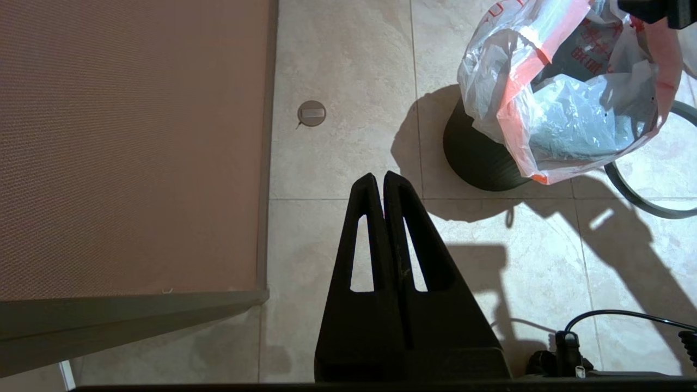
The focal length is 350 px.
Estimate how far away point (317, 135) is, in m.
0.751
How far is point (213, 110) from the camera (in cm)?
43.3
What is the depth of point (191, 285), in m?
0.378
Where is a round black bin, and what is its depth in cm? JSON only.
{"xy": [480, 159], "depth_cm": 62.0}
